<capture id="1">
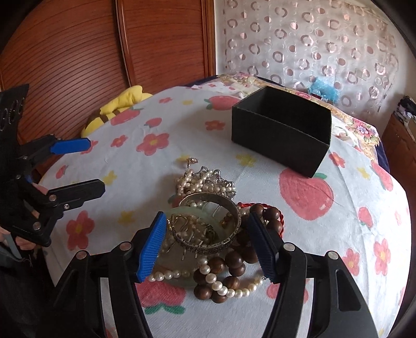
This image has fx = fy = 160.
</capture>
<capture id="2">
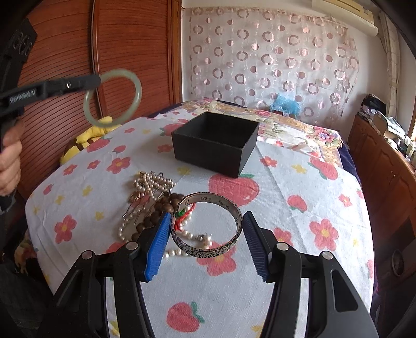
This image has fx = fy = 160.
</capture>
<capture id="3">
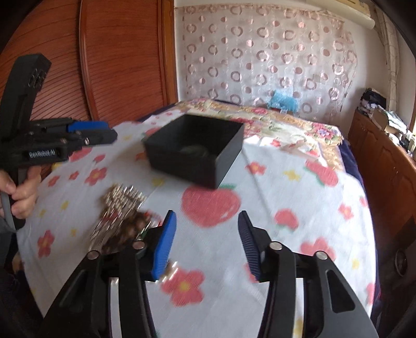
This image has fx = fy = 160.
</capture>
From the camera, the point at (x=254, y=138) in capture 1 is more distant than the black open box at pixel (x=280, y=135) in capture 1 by 1 in.
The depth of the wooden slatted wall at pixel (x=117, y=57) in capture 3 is 27 in.
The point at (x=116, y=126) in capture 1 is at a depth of 12 in.
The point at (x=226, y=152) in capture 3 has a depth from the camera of 9 in.
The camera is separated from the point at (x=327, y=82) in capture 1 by 49 in.
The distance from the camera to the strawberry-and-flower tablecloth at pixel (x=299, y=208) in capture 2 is 8 in.
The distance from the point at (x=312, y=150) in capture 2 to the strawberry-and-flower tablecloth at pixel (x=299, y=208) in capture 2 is 26 in.
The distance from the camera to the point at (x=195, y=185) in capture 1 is 6 in.
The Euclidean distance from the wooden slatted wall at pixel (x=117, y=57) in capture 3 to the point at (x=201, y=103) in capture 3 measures 33 in.
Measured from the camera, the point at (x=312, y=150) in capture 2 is 27 in away.
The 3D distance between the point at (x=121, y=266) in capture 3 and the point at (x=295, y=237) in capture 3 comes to 7 in.
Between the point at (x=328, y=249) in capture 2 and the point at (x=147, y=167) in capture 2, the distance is 13 in.
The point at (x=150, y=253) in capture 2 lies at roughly 3 in from the camera.
